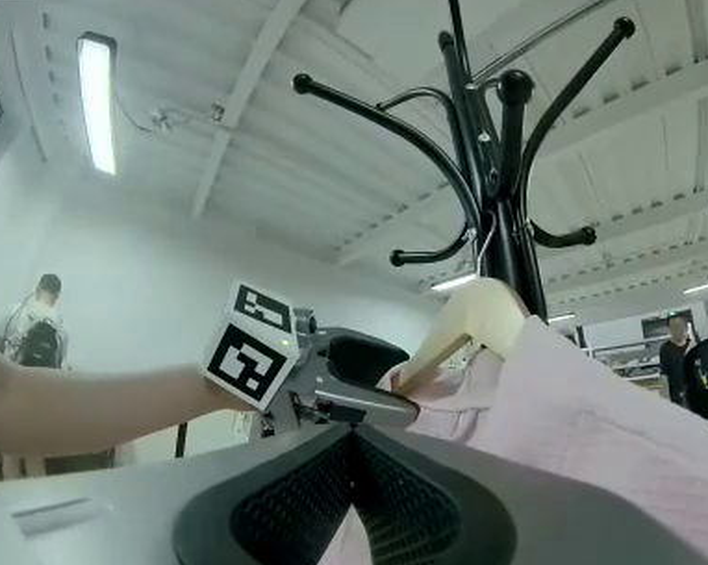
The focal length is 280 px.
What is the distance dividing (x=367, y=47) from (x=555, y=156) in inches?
57.73

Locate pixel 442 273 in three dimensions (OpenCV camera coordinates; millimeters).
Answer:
(1312, -144, 4054)

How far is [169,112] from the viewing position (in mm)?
1371

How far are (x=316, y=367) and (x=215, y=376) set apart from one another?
0.285ft

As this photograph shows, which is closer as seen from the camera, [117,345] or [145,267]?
[117,345]

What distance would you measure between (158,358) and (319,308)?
5.862 ft

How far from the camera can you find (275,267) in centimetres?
306.1

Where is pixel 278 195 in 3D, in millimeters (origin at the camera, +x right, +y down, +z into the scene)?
(-722, -841, 2596)

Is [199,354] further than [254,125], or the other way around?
[199,354]

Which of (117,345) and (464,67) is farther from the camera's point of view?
(117,345)

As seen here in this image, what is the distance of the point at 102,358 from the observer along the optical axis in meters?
1.825

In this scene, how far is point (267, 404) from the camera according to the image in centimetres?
22.1

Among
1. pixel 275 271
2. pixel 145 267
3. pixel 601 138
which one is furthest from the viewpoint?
pixel 275 271

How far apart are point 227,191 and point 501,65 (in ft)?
8.059

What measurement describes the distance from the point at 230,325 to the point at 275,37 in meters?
1.523

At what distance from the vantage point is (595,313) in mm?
4139

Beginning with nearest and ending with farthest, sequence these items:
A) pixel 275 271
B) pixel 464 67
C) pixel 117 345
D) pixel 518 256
pixel 518 256 → pixel 464 67 → pixel 117 345 → pixel 275 271

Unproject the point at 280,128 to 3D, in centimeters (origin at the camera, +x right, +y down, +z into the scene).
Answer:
(-52.9, -111.4, 185.8)

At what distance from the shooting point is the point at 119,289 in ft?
6.703

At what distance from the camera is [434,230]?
3.003 meters

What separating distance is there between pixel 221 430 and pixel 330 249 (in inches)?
95.50

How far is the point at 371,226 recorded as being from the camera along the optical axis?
3.041m

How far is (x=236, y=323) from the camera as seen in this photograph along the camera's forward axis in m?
0.202
